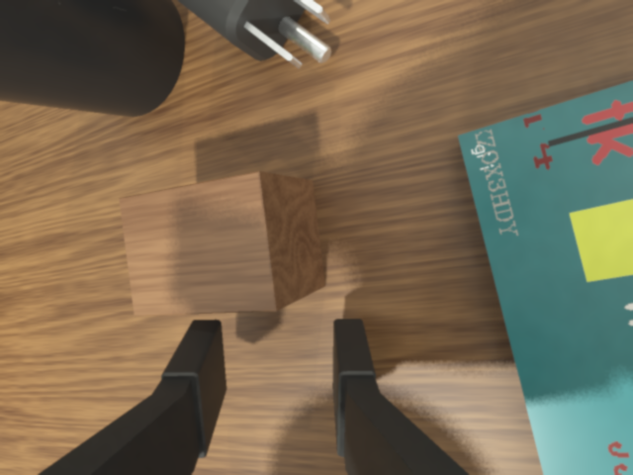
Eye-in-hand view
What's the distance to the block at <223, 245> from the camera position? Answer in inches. About 3.8 in from the camera.
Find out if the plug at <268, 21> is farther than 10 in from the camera No.
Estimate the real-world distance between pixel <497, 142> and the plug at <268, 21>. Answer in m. I'd say 0.068 m.
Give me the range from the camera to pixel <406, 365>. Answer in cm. Roughly 11.4 cm.
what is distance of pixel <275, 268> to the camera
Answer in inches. The depth is 3.7 in.
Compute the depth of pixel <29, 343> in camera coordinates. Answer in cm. Pixel <29, 343> sits about 17.7 cm away.
